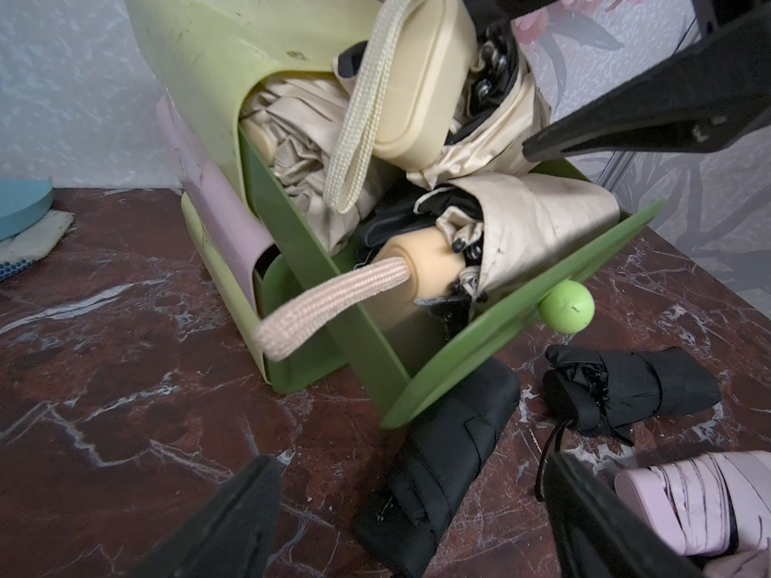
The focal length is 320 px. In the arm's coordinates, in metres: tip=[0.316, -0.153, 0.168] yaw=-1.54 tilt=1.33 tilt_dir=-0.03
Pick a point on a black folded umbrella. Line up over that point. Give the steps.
Black folded umbrella: at (451, 451)
Going straight down, the gripper lands: below the picture
Error right in the picture ≈ 0.052 m
Error up in the picture ≈ 0.057 m
Picture right, in the arm's axes = (cos(yaw), sin(yaw)) = (cos(-1.54), sin(-1.54)) = (0.031, -1.000)
Picture up, in the arm's axes = (-sin(yaw), cos(yaw)) = (1.000, 0.031)
Move = error right * picture right + error up * picture up = 0.052 * (0.031, -1.000) + 0.057 * (1.000, 0.031) = (0.059, -0.050) m
New position = tip + move = (0.316, -0.153) + (0.059, -0.050) = (0.375, -0.203) m
Length of the move = sqrt(0.059^2 + (-0.050)^2) = 0.077 m
Already lined up (within 0.02 m)? 0.077 >= 0.02, so no
